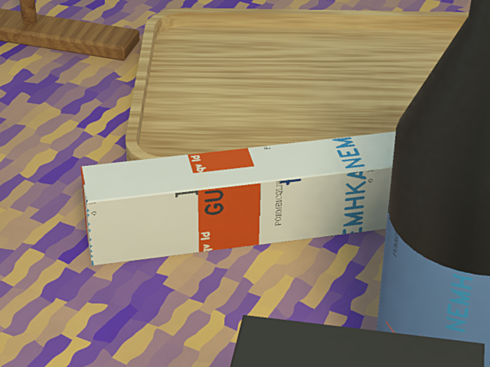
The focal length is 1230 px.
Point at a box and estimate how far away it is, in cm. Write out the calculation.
Pixel: (236, 197)
Endpoints: (237, 149), (248, 245)
Apparent size = sqrt((248 - 237)**2 + (245 - 149)**2) = 97 px
Real size ~ 5.6 cm
Distance from the camera = focal length * real size / apparent size = 1230 * 5.6 / 97 = 71.0 cm
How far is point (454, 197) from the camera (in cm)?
44.7
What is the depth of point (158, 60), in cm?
87.8
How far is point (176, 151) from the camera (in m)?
0.785
